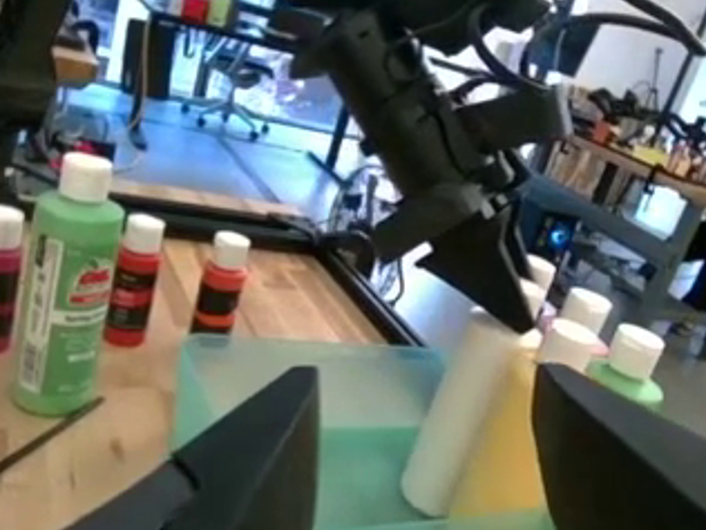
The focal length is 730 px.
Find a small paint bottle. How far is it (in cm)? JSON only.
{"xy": [137, 269], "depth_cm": 53.6}
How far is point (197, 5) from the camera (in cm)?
405.5
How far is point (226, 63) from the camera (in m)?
4.687
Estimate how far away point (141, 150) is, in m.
3.822
